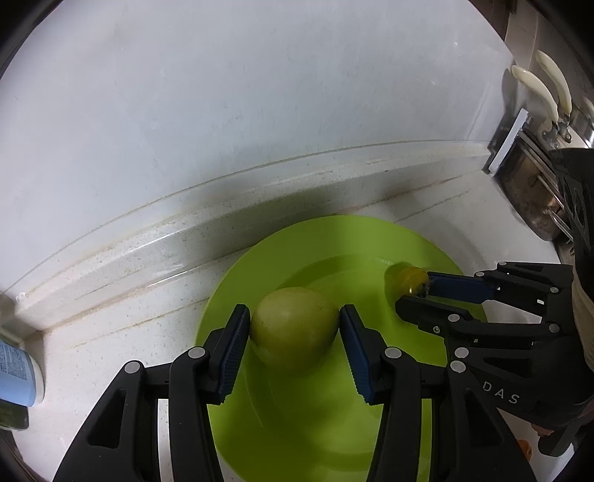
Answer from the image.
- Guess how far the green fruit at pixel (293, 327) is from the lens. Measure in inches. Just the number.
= 3.6
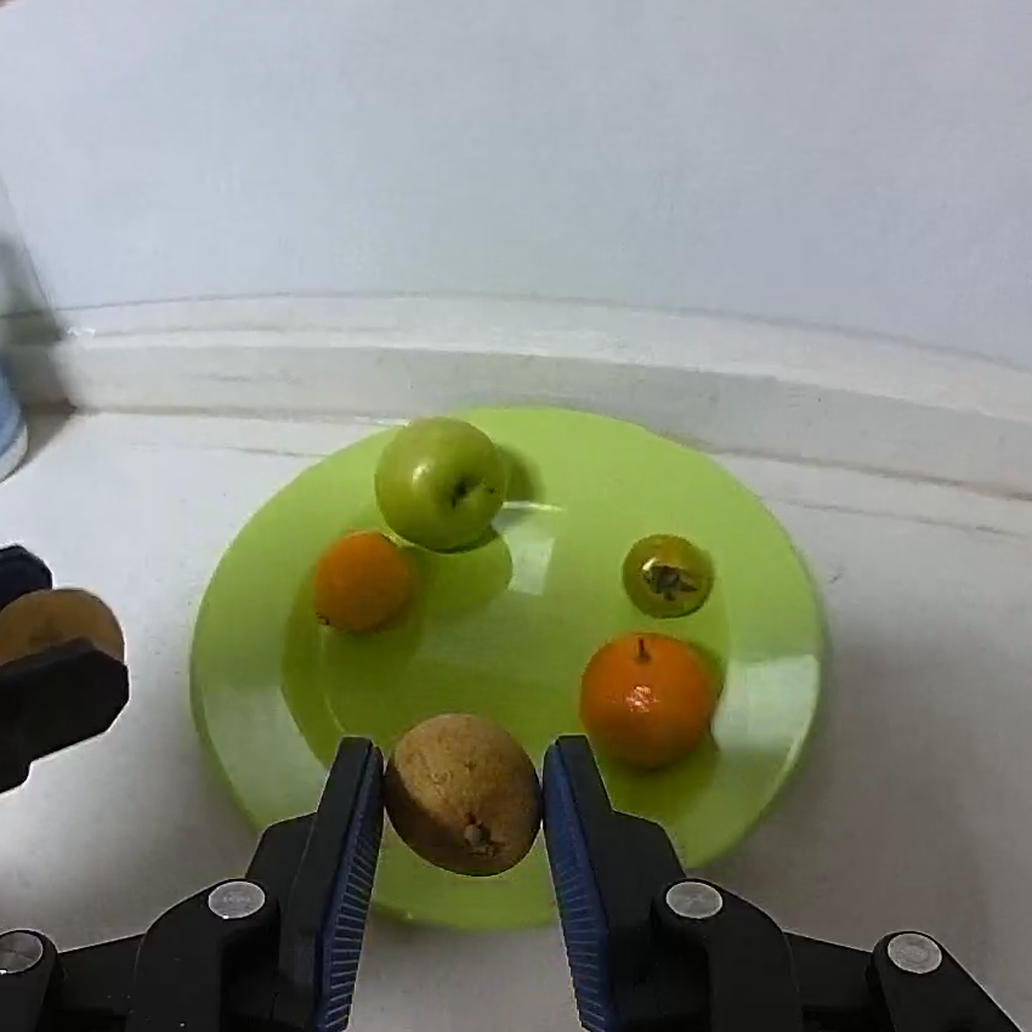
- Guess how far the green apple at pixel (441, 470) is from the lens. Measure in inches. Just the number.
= 10.6
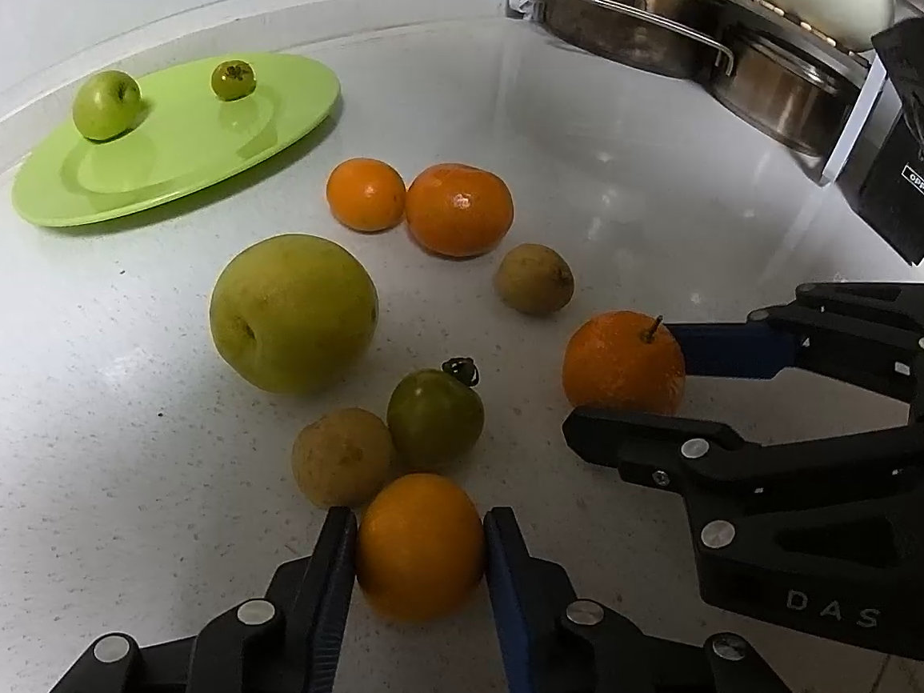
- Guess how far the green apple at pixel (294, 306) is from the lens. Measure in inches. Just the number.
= 5.0
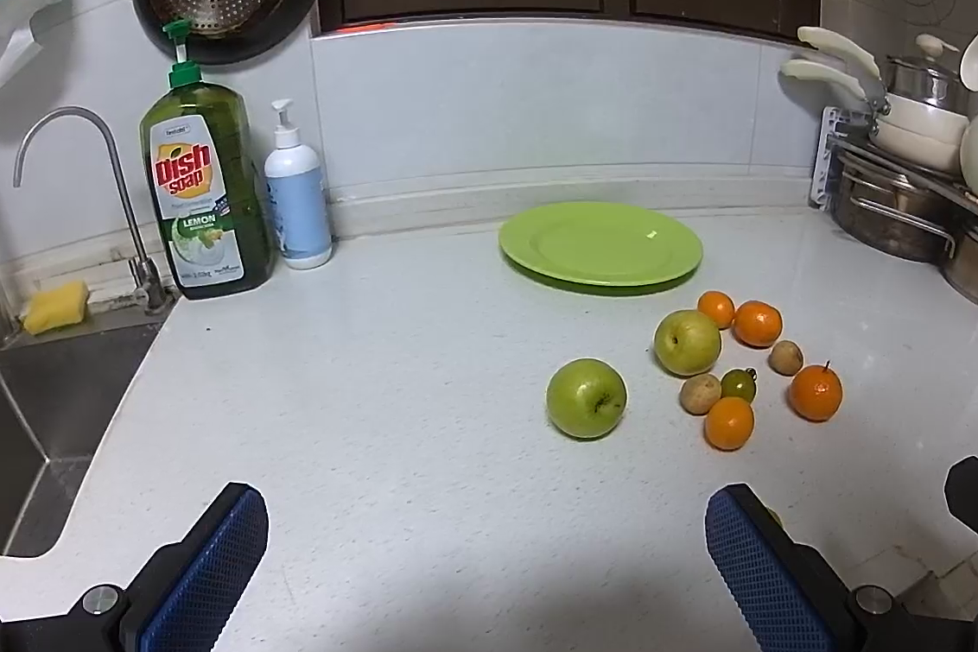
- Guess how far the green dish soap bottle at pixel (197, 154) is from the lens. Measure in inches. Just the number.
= 17.2
